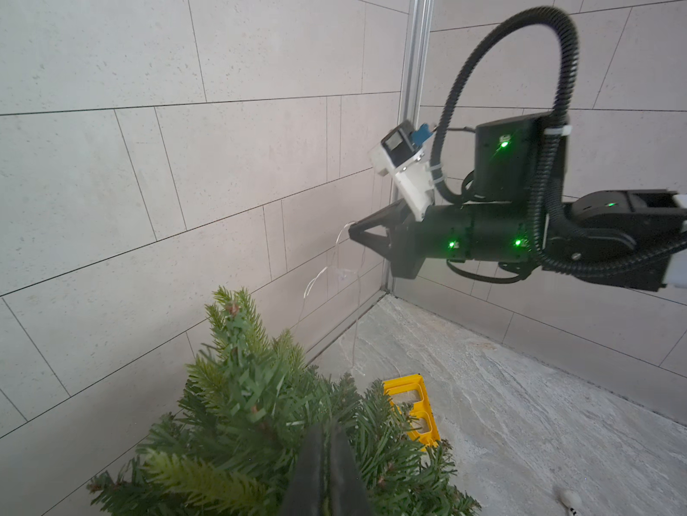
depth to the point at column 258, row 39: 0.356 m
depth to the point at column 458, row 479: 0.419 m
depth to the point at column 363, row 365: 0.583 m
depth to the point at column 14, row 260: 0.246 m
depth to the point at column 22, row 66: 0.219 m
